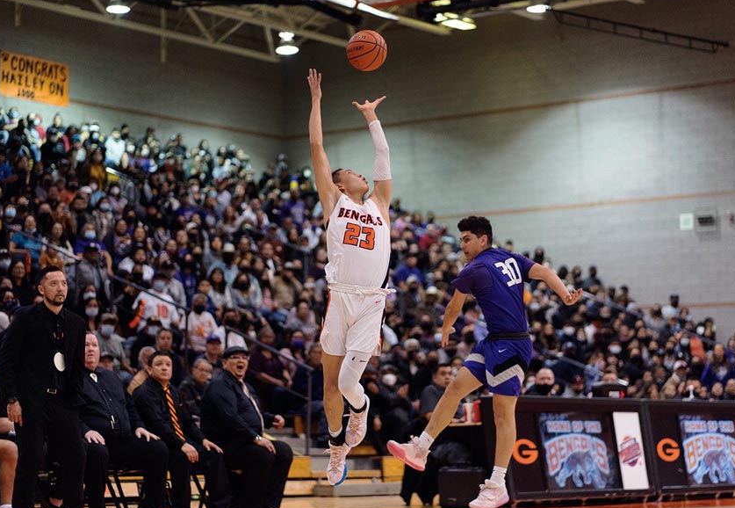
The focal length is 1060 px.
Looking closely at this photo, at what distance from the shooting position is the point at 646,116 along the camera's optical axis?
2898 centimetres

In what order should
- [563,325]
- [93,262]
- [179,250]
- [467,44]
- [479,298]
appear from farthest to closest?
[467,44] > [563,325] > [179,250] > [93,262] > [479,298]

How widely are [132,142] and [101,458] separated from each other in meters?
18.7

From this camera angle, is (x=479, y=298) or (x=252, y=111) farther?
(x=252, y=111)

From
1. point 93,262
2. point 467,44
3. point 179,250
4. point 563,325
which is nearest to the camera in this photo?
point 93,262

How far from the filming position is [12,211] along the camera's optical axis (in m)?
18.1

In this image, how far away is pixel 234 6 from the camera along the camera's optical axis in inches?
1094

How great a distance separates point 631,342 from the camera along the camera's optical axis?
2399 cm

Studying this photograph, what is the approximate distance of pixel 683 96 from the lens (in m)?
28.5

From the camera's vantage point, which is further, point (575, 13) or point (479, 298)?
point (575, 13)

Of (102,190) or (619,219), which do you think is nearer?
(102,190)

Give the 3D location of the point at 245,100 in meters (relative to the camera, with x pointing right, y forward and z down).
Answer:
(-3.90, 33.93, -4.90)

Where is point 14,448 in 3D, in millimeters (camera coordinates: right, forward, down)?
(-3220, 9669, 1774)

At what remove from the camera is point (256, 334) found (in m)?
18.4

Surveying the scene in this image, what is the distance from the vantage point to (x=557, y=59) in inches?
1201

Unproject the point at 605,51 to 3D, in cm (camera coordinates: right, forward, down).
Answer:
(665, 2971, -566)

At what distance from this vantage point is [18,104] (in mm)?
27158

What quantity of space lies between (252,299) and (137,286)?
2.98 meters

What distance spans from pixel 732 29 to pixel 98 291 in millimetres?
18823

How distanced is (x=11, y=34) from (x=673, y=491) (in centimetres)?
2075

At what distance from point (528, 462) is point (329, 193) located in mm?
6338

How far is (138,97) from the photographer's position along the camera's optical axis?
30.6 m

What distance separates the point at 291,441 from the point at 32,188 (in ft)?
24.4
